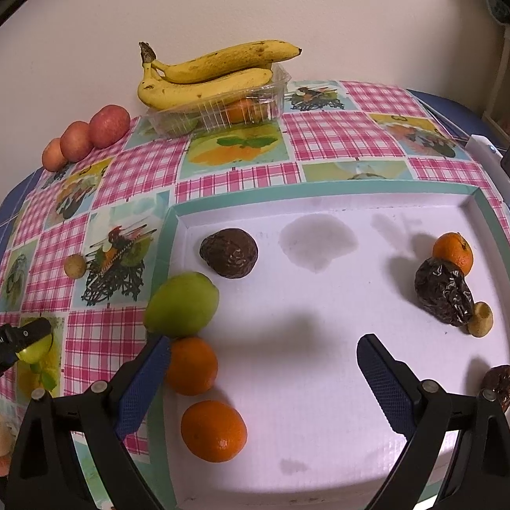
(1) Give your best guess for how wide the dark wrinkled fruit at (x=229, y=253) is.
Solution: Best guess: 3.5 centimeters.
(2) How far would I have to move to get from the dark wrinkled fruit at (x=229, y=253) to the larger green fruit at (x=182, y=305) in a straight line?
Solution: Looks like 4.3 centimeters.
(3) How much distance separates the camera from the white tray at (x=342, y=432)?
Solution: It's roughly 11.5 centimeters from the lens.
